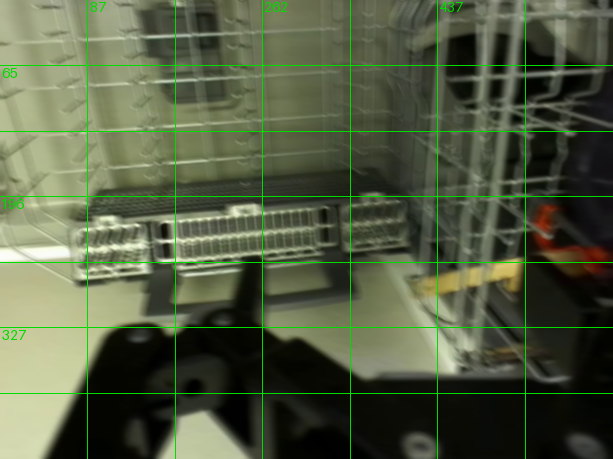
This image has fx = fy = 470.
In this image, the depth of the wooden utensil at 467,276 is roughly 0.37 metres.
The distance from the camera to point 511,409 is 0.09 metres.
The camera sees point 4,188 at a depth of 0.76 metres.
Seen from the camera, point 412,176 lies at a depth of 0.73 metres.
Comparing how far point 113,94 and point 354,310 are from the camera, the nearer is point 354,310.
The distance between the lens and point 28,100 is 0.71 metres.
